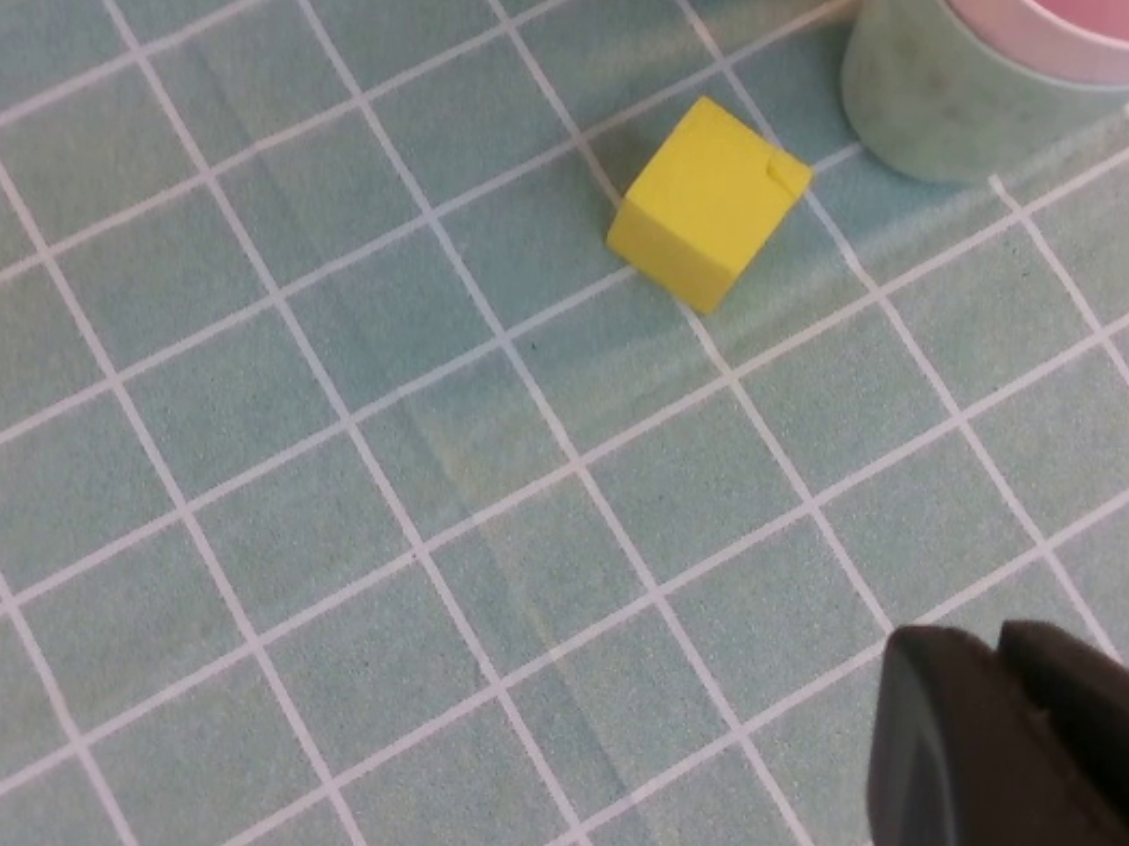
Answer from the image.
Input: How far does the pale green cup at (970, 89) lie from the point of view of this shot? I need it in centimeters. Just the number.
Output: 30.3
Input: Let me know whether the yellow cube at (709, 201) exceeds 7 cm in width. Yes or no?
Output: no
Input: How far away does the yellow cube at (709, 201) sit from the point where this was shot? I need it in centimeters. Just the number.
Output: 32.6
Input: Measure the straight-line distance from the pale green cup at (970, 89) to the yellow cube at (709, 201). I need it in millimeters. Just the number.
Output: 64
